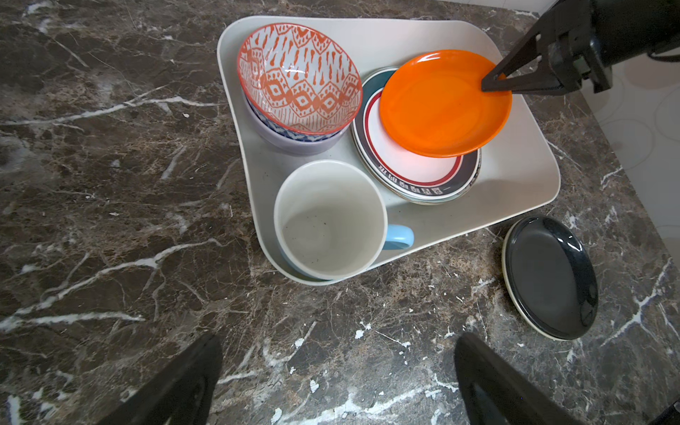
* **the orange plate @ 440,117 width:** 132 mm
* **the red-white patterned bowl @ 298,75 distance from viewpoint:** 268 mm
